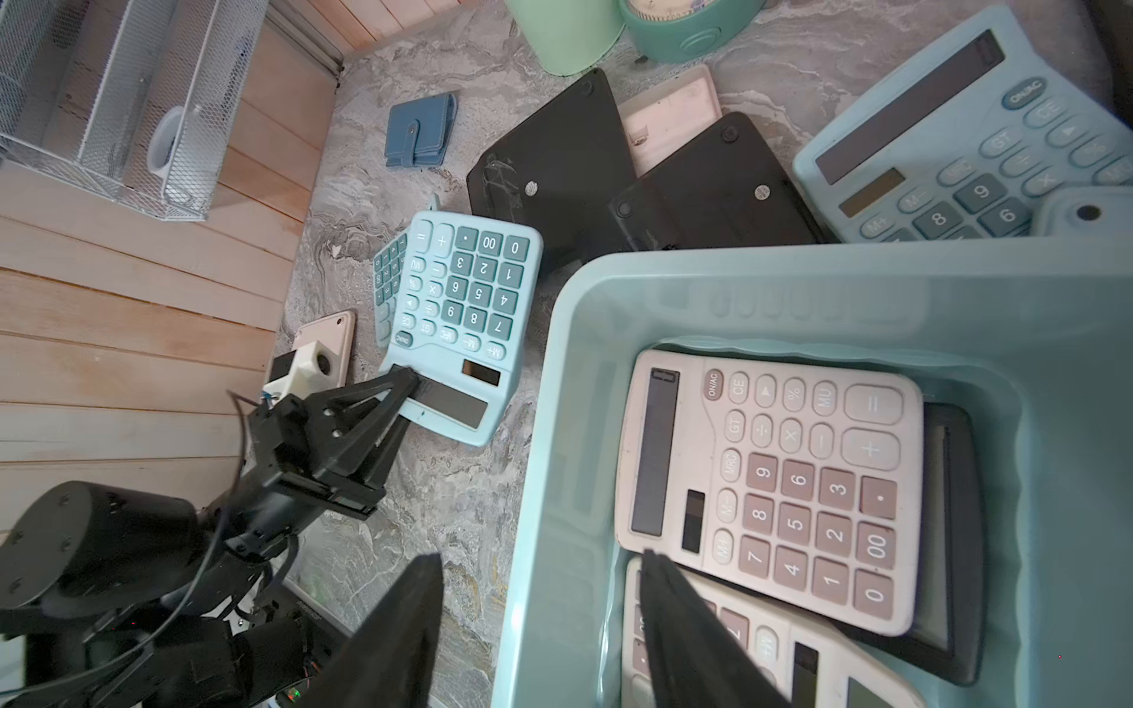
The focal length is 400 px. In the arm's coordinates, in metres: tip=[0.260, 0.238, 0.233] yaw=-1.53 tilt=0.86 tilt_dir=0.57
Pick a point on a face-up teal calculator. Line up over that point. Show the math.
Face-up teal calculator: at (470, 269)
Where the gripper would land: (689, 504)
Gap right in the image ≈ -0.135 m
Gap up in the image ≈ 0.151 m
Image right, in the arm's axes = (cos(yaw), sin(yaw)) = (cos(-1.53), sin(-1.53)) = (0.041, -0.999)
Image up, in the arm's axes = (-sin(yaw), cos(yaw)) = (0.999, 0.041)
Move = gap right * image right + gap up * image up = -0.135 * (0.041, -0.999) + 0.151 * (0.999, 0.041) = (0.145, 0.141) m
Goal = tip + move = (0.260, 0.238) + (0.145, 0.141) = (0.405, 0.379) m
Distance to move = sqrt(0.145^2 + 0.141^2) = 0.202 m
Lined up before the move (within 0.02 m)? 0.202 >= 0.02, so no
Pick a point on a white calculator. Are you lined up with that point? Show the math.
White calculator: at (773, 458)
Where the gripper would land: (689, 504)
Gap right in the image ≈ 0.047 m
Gap up in the image ≈ 0.025 m
Image right, in the arm's axes = (cos(yaw), sin(yaw)) = (cos(-1.53), sin(-1.53)) = (0.041, -0.999)
Image up, in the arm's axes = (-sin(yaw), cos(yaw)) = (0.999, 0.041)
Move = gap right * image right + gap up * image up = 0.047 * (0.041, -0.999) + 0.025 * (0.999, 0.041) = (0.027, -0.046) m
Goal = tip + move = (0.260, 0.238) + (0.027, -0.046) = (0.287, 0.192) m
Distance to move = sqrt(0.027^2 + (-0.046)^2) = 0.053 m
Lined up (within 0.02 m)? 0.053 >= 0.02, so no
